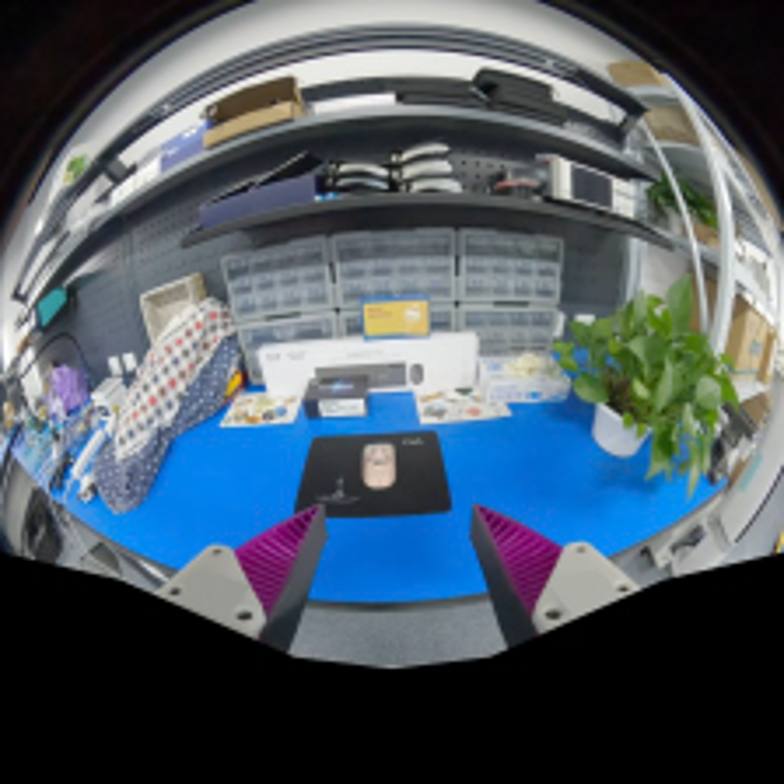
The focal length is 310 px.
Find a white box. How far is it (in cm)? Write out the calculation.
Pixel: (442, 362)
Edge pixels: (264, 368), (474, 360)
Size in the image = sqrt((474 - 264)^2 + (368 - 360)^2) = 210 px
Real size ≈ 52.5 cm
Distance = focal length * real size / size in the image = 310 * 52.5 / 210 = 77.5 cm
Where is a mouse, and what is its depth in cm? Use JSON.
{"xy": [379, 467], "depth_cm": 52.3}
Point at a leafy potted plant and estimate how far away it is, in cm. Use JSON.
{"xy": [645, 372], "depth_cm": 39.3}
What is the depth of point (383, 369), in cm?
73.7
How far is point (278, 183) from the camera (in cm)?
48.4
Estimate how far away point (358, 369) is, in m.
0.737
